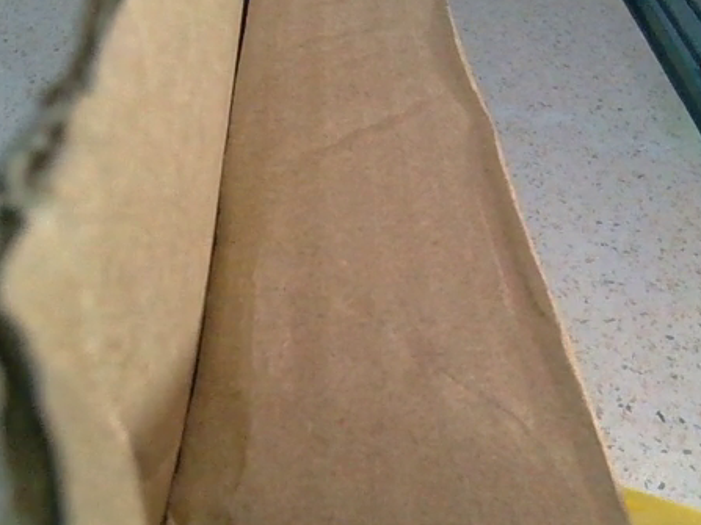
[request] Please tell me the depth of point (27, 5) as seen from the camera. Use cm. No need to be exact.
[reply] 48 centimetres
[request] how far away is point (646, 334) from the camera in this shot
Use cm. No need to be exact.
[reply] 30 centimetres
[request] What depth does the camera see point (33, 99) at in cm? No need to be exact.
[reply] 40 centimetres
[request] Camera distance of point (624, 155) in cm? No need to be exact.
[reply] 40 centimetres
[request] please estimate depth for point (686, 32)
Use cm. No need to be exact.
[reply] 53 centimetres
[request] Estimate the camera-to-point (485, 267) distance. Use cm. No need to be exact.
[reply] 8 centimetres
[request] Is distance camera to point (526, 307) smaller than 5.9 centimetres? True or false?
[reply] false
